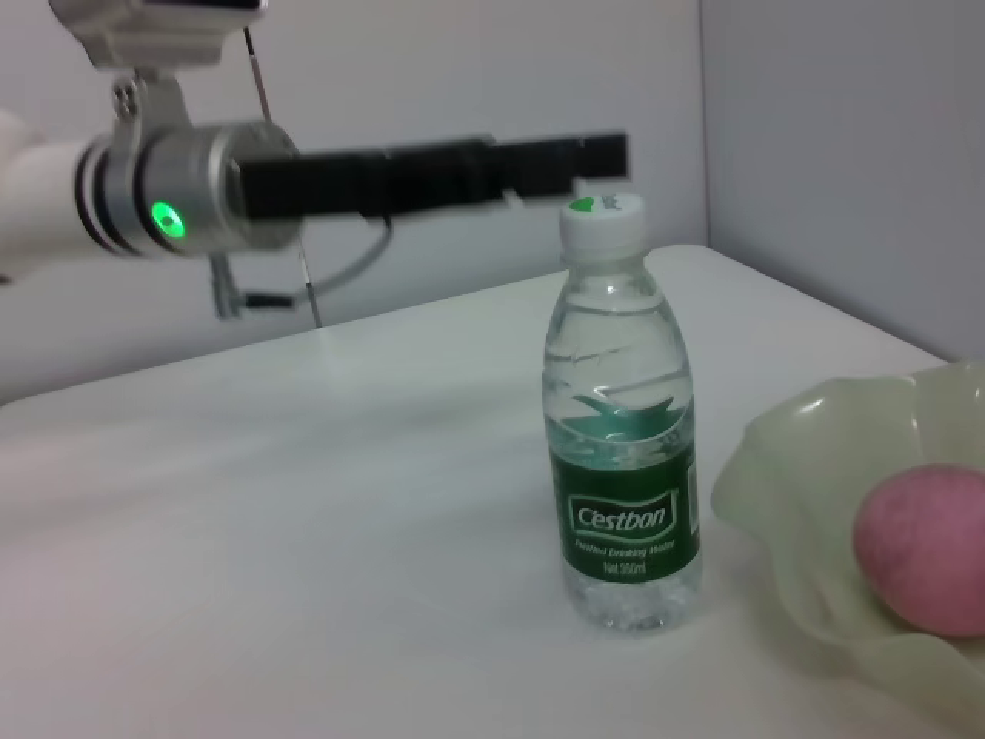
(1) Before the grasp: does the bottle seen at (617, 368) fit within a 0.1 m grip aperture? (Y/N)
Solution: Y
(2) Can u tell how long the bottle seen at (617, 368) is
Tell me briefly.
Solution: I'd guess 0.177 m.
